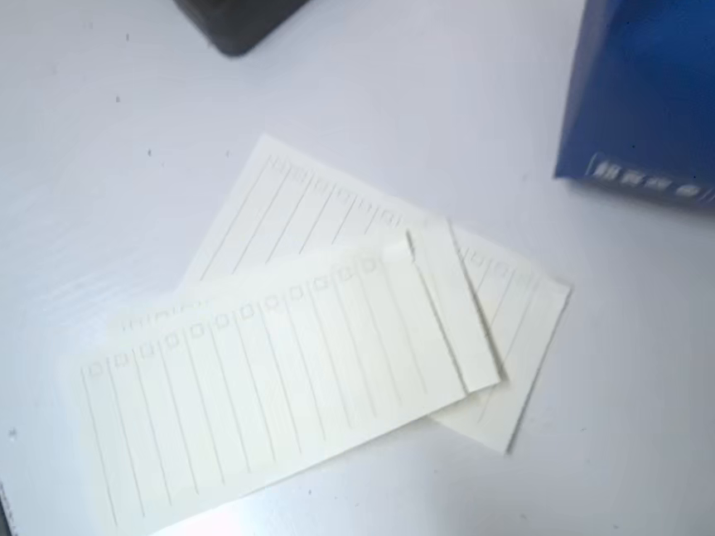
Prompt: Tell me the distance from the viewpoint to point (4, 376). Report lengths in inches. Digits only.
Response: 8.6

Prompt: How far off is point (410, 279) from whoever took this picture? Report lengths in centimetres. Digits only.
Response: 21.5

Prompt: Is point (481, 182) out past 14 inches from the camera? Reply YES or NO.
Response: NO

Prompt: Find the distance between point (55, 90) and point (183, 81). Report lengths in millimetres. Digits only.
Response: 54

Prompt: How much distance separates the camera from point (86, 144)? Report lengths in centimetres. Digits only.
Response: 24.8

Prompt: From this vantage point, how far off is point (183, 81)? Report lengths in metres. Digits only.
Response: 0.254

